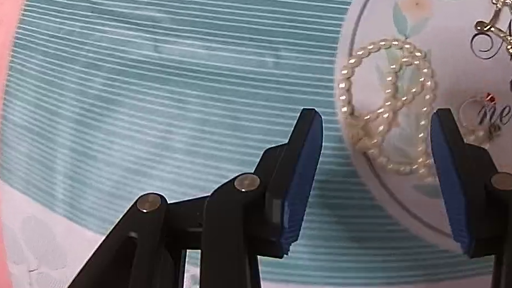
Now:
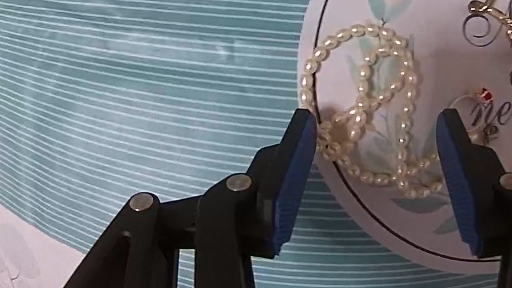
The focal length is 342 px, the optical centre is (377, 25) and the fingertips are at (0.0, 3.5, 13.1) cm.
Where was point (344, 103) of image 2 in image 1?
[374, 103]
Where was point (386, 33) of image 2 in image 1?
[408, 46]
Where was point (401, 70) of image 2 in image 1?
[421, 76]
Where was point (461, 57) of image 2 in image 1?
[469, 67]
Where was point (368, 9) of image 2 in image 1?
[393, 27]
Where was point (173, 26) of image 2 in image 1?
[224, 35]
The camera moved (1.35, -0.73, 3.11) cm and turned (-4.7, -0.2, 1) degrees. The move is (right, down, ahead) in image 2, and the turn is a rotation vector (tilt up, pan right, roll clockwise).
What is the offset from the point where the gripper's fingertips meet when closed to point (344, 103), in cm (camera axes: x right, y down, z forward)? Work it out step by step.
In image 1: (374, 103)
Lens distortion: small
Without the rotation = (374, 103) rotated by (4.7, 0.2, -1) degrees = (376, 74)
Shift in x = 376 - 344 = 32 px
Pixels from centre = 376 - 377 = -1 px
Depth = (focal length * move right - pixels from centre * move ahead) / shift = (342 * 1.35 - (-1) * 3.11) / 32 = (461.7 - (-3.11)) / 32 = 464.81 / 32 = 14.5 cm
Right of the camera = (x - centre x) * depth / focal length = (344 - 377) * 14.5 / 342 = -1.4 cm
Down from the camera = (y - centre y) * depth / focal length = (103 - 25) * 14.5 / 342 = 3.3 cm
Offset = (right, down, depth) - fingertips = (-1.4, 3.3, 14.5) - (0.0, 3.5, 13.1) = (-1.4, -0.2, 1.4) cm
Would the fingertips close on that exact spot? maybe
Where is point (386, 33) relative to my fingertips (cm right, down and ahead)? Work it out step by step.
In image 1: (408, 46)
Lens distortion: small
Without the rotation = (408, 46) rotated by (4.7, 0.2, -1) degrees = (409, 17)
Shift in x = 409 - 386 = 23 px
Pixels from centre = 409 - 377 = 32 px
Depth = (focal length * move right - pixels from centre * move ahead) / shift = (342 * 1.35 - 32 * 3.11) / 23 = (461.7 - 99.52) / 23 = 362.18 / 23 = 15.7 cm
Right of the camera = (x - centre x) * depth / focal length = (386 - 377) * 15.7 / 342 = 0.4 cm
Down from the camera = (y - centre y) * depth / focal length = (33 - 25) * 15.7 / 342 = 0.4 cm
Offset = (right, down, depth) - fingertips = (0.4, 0.4, 15.7) - (0.0, 3.5, 13.1) = (0.4, -3.1, 2.6) cm
Would the fingertips close on that exact spot? no
